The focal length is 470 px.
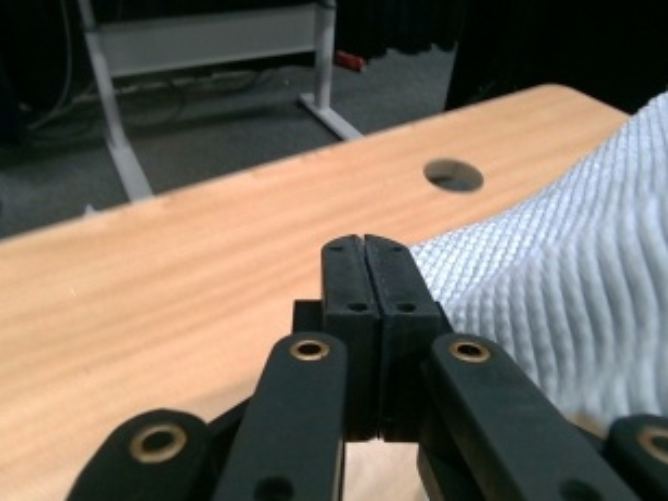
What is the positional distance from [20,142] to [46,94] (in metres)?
0.473

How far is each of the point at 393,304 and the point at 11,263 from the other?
294 mm

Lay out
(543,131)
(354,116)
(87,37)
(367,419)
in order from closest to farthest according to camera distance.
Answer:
(367,419), (543,131), (87,37), (354,116)

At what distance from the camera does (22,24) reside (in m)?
1.434

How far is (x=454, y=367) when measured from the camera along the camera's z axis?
0.221 feet

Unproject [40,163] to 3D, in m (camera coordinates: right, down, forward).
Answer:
(-0.912, -0.269, 1.416)

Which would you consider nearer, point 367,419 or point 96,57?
point 367,419

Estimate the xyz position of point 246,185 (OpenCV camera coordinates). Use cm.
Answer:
(-6.9, -5.1, 36.4)

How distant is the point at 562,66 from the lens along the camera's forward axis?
4.049ft

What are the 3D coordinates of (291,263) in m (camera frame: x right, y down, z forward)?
(-0.028, 0.008, 0.305)

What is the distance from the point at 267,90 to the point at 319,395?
1.982 metres

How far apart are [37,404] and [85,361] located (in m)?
0.029

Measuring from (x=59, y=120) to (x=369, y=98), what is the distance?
1.171 m

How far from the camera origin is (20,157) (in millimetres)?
1432

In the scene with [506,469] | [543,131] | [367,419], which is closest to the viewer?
[506,469]

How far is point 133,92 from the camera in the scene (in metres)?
1.803

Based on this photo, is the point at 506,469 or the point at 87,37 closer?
the point at 506,469

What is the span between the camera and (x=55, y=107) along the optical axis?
156.2cm

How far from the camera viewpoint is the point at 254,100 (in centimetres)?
182.5

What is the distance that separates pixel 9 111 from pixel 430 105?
4.813 feet

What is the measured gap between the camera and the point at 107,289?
0.277 m

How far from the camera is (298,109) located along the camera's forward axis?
180.6 cm

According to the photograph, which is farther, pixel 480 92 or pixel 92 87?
pixel 92 87
